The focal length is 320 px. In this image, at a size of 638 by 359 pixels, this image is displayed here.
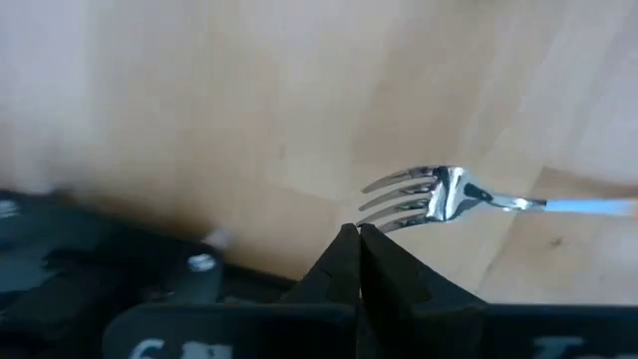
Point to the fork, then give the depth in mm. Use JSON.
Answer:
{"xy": [439, 197], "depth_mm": 173}

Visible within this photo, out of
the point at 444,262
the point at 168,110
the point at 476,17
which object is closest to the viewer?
the point at 476,17

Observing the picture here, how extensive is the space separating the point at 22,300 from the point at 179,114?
10.6 cm

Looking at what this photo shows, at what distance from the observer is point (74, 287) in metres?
0.15

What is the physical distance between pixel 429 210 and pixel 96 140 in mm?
183

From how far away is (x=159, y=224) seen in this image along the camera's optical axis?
0.19 m

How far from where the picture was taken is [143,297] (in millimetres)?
174

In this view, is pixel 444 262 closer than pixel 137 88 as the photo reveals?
No

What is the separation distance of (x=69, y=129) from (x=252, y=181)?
0.329 feet

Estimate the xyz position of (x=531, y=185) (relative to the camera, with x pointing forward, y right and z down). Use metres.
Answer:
(0.169, 0.111, 0.002)

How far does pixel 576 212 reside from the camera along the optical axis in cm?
17.3

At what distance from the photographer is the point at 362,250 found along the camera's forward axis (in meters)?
0.09

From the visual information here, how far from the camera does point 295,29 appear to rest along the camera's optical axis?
0.15m

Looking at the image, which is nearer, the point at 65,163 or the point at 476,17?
the point at 476,17

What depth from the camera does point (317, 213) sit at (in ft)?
0.59

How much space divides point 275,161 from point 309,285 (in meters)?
0.11

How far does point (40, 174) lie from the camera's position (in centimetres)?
17.8

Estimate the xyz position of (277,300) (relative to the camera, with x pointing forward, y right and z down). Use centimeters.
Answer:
(18.7, -2.6, 6.9)
